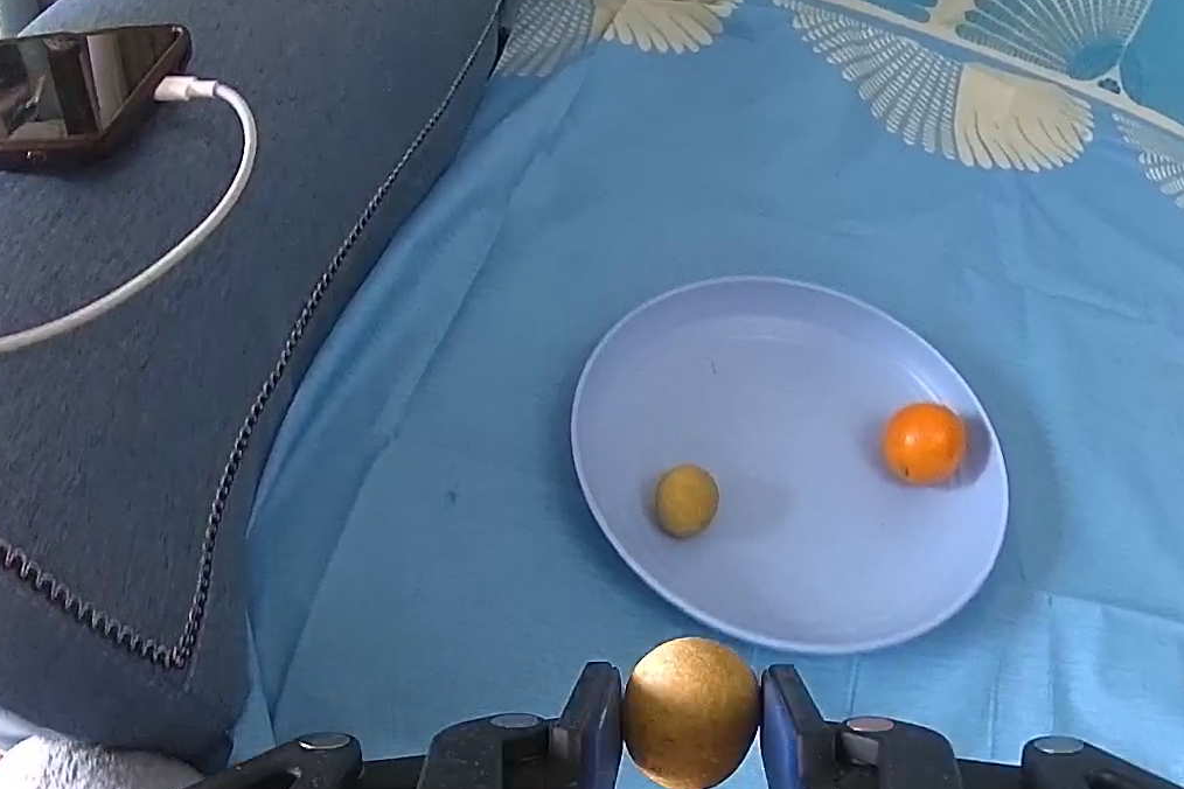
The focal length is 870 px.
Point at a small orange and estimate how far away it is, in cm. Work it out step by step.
Pixel: (921, 442)
Opposite edges: (880, 444), (968, 444)
Apparent size = 968 − 880 = 88 px
Actual size ≈ 4.1 cm
Distance = focal length × actual size ÷ apparent size = 870 × 4.1 ÷ 88 = 40.5 cm
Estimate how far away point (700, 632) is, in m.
0.34
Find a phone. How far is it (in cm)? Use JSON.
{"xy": [8, 98], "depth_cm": 22.3}
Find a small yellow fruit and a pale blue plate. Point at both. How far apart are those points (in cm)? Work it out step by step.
Small yellow fruit: pixel (685, 501), depth ≈ 35.4 cm
Pale blue plate: pixel (791, 582), depth ≈ 36.1 cm
Offset in the image plane ≈ 5.6 cm
Depth offset = 36.1 − 35.4 = 0.7 cm
Total distance = √(offset in the image plane² + depth offset²) = √(5.6² + 0.7²) = 5.6 cm
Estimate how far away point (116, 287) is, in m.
0.23
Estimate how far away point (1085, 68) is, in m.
0.62
